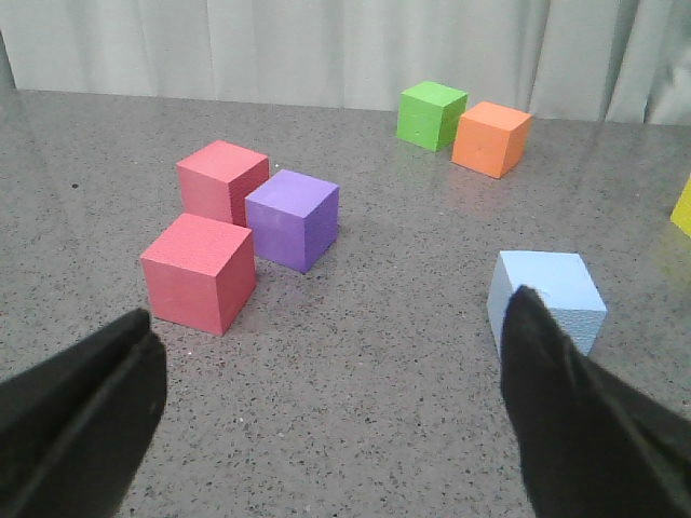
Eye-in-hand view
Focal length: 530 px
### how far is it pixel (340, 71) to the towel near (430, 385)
I can't spot any towel.

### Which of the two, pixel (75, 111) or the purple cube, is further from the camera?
Seen from the camera, of pixel (75, 111) and the purple cube the further one is pixel (75, 111).

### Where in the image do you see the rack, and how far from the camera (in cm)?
I can't answer that: there isn't a rack in the photo.

